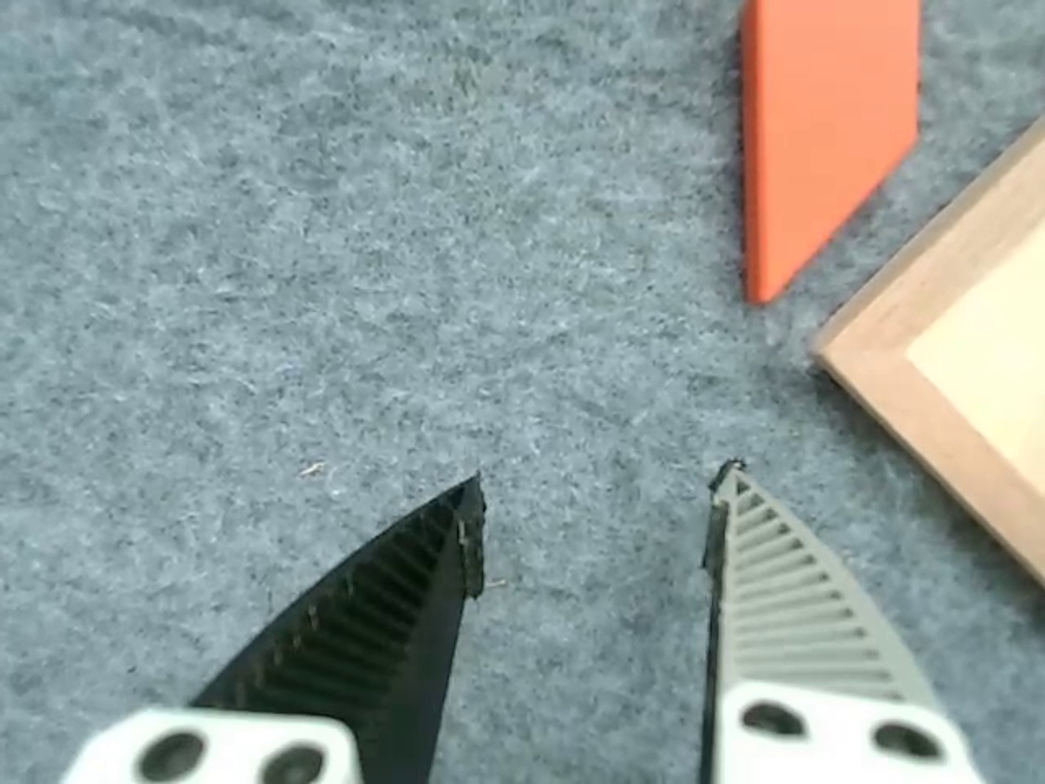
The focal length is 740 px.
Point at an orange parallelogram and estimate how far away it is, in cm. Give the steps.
Position in the image: (825, 115)
Edges: (743, 151), (908, 151)
Size in pixels = 908 - 743 = 165 px
Physical size ≈ 2.5 cm
Depth = focal length · physical size / size in pixels = 740 · 2.5 / 165 = 11.2 cm
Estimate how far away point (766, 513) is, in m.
0.109
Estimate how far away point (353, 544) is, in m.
0.143
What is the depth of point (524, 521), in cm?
14.0
